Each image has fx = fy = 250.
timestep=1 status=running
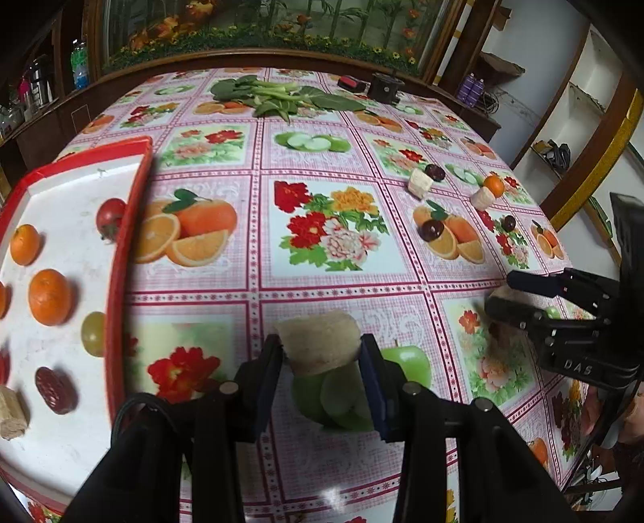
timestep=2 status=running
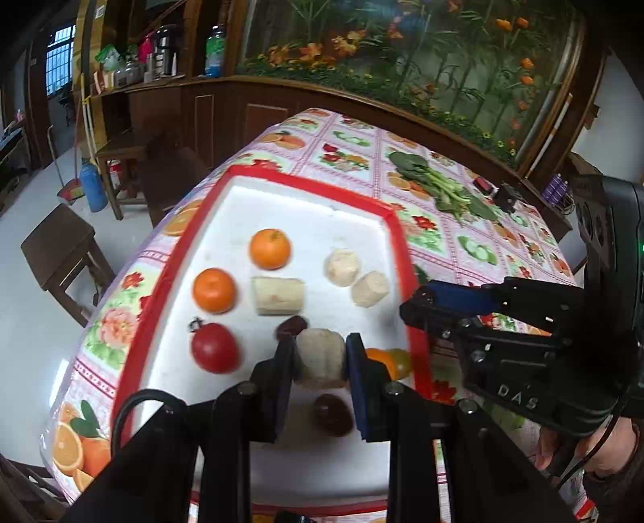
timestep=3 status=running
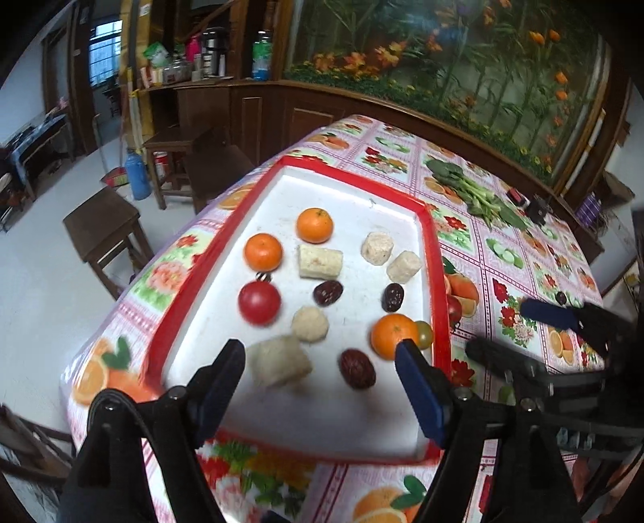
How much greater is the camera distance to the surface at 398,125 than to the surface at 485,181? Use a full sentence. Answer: The surface at 398,125 is more remote from the camera than the surface at 485,181 by 54.9 cm.
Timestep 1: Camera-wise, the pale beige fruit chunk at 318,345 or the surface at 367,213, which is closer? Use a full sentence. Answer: Comparing how far the pale beige fruit chunk at 318,345 and the surface at 367,213 are from the camera, the nearer is the pale beige fruit chunk at 318,345.
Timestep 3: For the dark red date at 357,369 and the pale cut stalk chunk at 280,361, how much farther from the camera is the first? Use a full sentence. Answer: From the viewpoint, the dark red date at 357,369 is farther than the pale cut stalk chunk at 280,361 by approximately 2.2 cm.
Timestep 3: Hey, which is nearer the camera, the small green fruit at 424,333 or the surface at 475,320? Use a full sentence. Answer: Between the small green fruit at 424,333 and the surface at 475,320, the one that comes first in depth is the small green fruit at 424,333.
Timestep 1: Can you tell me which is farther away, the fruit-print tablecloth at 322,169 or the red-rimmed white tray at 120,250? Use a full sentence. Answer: Between the fruit-print tablecloth at 322,169 and the red-rimmed white tray at 120,250, the one lying at greater depth is the fruit-print tablecloth.
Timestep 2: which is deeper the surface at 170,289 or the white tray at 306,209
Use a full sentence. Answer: Looking at the surface at 170,289 and the white tray at 306,209, the one further back is the white tray at 306,209.
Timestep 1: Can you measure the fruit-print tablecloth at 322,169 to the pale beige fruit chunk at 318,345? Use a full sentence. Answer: distance from the fruit-print tablecloth at 322,169 to the pale beige fruit chunk at 318,345 is roughly 17.8 cm
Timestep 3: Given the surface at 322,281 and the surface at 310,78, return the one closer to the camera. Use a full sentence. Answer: Comparing how far the surface at 322,281 and the surface at 310,78 are from the camera, the nearer is the surface at 322,281.
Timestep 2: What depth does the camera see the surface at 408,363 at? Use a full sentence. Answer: The camera is separated from the surface at 408,363 by 17.5 cm.
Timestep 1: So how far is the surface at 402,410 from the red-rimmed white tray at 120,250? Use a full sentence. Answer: A straight line from the surface at 402,410 to the red-rimmed white tray at 120,250 would be 15.9 cm long.
